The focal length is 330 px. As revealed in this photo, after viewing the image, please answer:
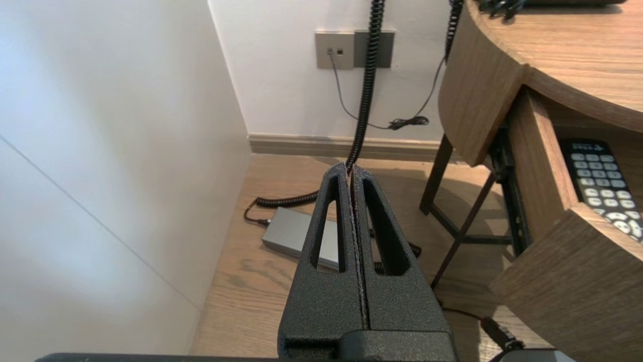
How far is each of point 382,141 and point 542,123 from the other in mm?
651

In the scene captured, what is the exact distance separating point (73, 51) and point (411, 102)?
0.70 metres

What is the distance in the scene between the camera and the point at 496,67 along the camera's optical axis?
0.34 meters

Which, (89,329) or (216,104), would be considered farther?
(216,104)

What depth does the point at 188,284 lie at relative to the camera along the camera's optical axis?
68.7cm

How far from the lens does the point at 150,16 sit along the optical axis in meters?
0.52

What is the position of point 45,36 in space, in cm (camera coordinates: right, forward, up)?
(-30.0, 35.4, 16.1)

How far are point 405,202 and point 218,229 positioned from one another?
506 millimetres

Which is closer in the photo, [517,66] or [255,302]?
[517,66]

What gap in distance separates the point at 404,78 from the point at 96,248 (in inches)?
27.85

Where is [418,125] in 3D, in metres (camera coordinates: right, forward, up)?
(0.271, 0.910, 0.167)

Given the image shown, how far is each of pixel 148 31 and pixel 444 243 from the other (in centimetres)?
77.4

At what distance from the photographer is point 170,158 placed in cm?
60.3

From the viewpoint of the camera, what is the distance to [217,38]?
75.4cm

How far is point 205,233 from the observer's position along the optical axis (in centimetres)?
75.4

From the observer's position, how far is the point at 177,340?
652 mm

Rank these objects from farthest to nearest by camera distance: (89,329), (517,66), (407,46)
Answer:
(407,46), (89,329), (517,66)

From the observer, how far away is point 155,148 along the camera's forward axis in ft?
1.82

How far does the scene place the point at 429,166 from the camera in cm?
99.6

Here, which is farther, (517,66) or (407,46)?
(407,46)

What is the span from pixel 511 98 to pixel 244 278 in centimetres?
67.3

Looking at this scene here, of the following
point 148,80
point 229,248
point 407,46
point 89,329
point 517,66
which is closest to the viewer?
point 517,66

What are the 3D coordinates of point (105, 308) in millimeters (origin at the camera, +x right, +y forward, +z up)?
(-308, 464, -176)
